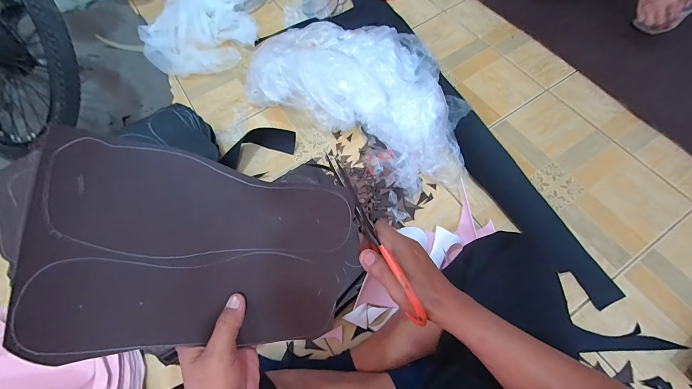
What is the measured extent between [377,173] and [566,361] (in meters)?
0.48

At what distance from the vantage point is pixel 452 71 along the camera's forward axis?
2.740 ft

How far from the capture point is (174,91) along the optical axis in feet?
2.86

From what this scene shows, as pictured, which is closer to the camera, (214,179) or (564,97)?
(214,179)

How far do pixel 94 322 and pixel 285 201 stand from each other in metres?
0.19

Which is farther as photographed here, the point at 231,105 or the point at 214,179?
the point at 231,105

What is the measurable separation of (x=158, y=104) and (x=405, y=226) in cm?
75.8

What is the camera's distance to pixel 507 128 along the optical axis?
74.9 centimetres

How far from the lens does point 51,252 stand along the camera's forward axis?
8.93 inches

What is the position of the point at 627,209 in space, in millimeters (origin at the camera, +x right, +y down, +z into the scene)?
(596, 31, 641)

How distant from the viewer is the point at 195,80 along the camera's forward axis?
34.89 inches

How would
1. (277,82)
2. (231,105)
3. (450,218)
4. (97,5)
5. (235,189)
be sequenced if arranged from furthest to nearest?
(97,5) → (231,105) → (277,82) → (450,218) → (235,189)

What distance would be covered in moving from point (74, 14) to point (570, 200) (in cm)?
155.6

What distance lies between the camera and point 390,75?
0.70 m

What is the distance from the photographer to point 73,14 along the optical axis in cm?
100.3

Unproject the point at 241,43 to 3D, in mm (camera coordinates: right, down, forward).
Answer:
(-316, -458, 916)

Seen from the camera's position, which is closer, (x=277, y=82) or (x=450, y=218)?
(x=450, y=218)

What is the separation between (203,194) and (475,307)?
31.0 cm

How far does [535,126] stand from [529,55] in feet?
0.79

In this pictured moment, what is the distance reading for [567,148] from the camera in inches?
27.76

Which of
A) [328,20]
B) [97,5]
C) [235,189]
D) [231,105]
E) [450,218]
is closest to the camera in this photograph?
[235,189]

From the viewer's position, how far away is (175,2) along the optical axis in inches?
37.34

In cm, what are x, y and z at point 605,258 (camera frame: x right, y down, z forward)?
(51.1, 12.7, 59.6)
